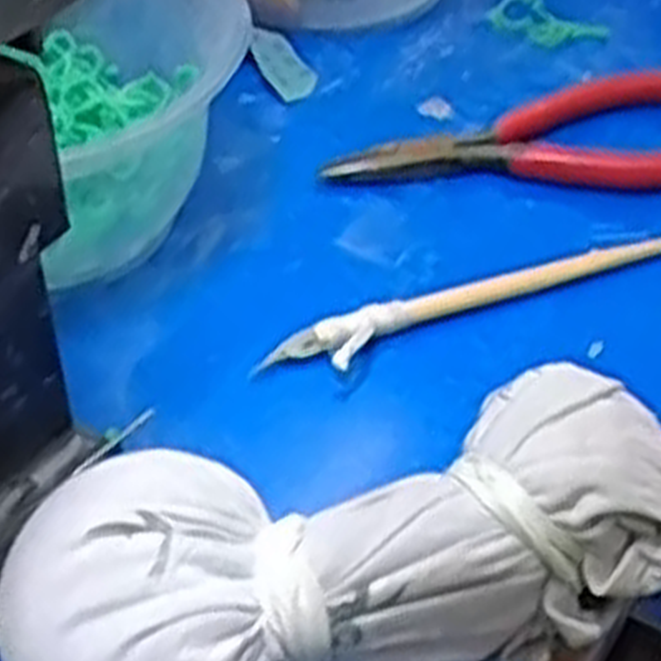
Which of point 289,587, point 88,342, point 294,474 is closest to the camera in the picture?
point 289,587

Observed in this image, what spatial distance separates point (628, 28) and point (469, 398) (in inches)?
7.62

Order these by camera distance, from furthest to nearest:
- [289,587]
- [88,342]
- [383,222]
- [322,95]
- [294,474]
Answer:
[322,95]
[383,222]
[88,342]
[294,474]
[289,587]

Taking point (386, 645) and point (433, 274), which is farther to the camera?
point (433, 274)

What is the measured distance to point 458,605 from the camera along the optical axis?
0.818 feet

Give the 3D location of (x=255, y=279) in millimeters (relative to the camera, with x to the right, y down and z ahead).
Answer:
(-21, -14, 365)

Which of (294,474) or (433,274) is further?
(433,274)

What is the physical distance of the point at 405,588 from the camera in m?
0.24

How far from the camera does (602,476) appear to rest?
0.25 meters

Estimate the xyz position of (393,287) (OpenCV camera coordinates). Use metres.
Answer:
(0.017, -0.012, 0.358)

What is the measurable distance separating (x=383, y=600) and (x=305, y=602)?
1.5cm

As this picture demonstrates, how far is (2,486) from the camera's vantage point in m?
0.28

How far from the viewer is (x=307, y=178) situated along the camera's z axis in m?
0.40

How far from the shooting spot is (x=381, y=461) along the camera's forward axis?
31.0cm

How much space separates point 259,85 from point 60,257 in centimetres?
12.0

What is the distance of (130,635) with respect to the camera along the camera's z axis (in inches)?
9.11

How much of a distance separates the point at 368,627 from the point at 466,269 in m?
0.14

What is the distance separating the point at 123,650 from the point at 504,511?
7.6cm

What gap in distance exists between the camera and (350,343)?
33.1cm

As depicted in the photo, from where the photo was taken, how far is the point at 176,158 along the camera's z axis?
365 mm

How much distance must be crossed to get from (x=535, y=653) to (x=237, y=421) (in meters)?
0.09

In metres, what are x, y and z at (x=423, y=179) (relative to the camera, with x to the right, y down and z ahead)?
(0.027, -0.045, 0.391)

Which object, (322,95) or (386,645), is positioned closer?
(386,645)
